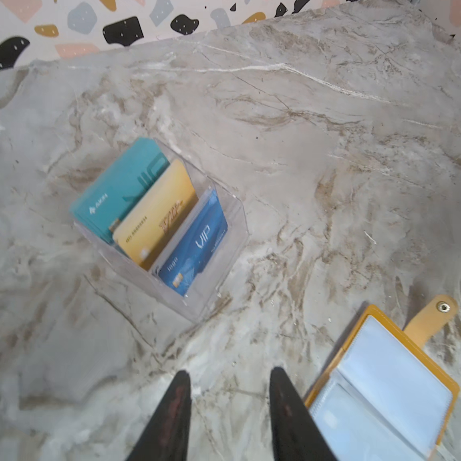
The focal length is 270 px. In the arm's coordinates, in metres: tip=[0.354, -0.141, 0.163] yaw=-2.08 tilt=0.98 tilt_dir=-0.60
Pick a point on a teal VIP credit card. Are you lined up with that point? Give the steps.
Teal VIP credit card: pixel (113, 194)
Spot straight below the gripper: (202, 393)
Offset right in the image ≈ -0.079 m
Offset up in the image ≈ 0.129 m
Image right, in the arm's axes = (cos(yaw), sin(yaw)) = (cos(-2.08), sin(-2.08)) = (-0.487, -0.873)
Image up, in the arm's axes = (-sin(yaw), cos(yaw)) = (0.873, -0.487)
Move = offset right × image right + offset up × image up = -0.079 × (-0.487, -0.873) + 0.129 × (0.873, -0.487) = (0.151, 0.006) m
Goal = tip + move = (0.354, -0.141) + (0.151, 0.006) = (0.505, -0.135) m
Length of the move = √(0.151² + 0.006²) = 0.151 m
Lined up (within 0.02 m)? 0.151 ≥ 0.02, so no
